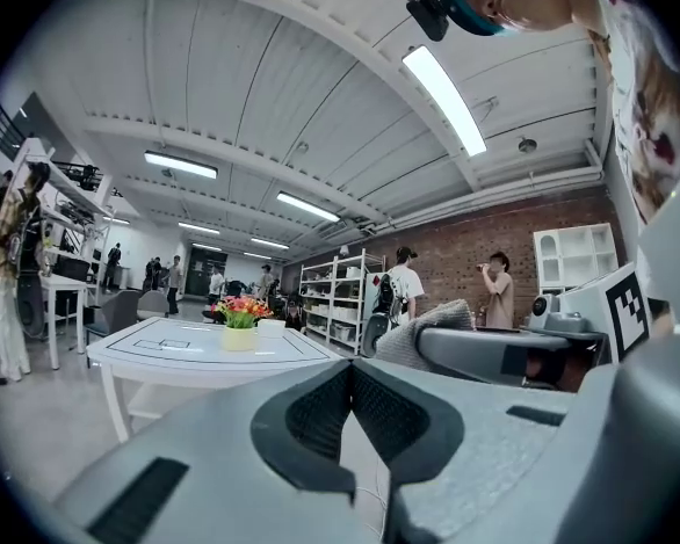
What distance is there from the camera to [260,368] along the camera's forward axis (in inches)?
18.12

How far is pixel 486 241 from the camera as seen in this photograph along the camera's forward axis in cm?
217.2

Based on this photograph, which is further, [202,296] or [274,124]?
[202,296]

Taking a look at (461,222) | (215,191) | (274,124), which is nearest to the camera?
(274,124)

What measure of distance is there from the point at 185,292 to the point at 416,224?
7.262 meters

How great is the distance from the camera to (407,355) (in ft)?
0.428

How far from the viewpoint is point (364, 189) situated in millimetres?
3002

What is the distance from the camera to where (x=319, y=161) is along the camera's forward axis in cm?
241.1

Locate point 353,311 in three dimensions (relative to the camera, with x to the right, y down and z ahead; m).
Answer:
(0.271, 0.812, 3.534)

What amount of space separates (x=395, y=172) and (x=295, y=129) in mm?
1561

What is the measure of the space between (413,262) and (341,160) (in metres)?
2.206

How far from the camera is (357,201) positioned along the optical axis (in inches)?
130.67

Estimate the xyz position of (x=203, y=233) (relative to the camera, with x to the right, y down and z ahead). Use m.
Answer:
(-4.568, -1.286, 5.024)

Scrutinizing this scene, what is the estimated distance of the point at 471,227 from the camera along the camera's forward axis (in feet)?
7.832

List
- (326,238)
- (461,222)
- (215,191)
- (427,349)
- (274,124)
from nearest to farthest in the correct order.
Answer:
(427,349) < (274,124) < (461,222) < (215,191) < (326,238)

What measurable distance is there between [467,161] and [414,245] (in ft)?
5.788

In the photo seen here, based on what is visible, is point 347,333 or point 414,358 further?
point 347,333

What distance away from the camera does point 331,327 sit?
4.017 meters

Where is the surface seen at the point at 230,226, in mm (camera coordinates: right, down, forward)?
(-3677, -1517, 5298)

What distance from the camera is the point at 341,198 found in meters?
3.114

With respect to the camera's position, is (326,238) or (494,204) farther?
(326,238)

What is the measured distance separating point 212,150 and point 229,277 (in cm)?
483.2

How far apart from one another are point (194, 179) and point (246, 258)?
11.661 feet
